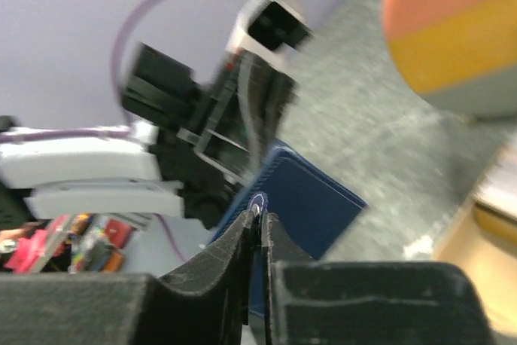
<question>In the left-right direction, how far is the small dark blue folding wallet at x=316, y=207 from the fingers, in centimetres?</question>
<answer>It comes to 3.5 cm right.</answer>
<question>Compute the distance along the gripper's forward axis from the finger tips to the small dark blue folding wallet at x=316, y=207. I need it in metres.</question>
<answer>Roughly 0.043 m ahead of the tips.</answer>
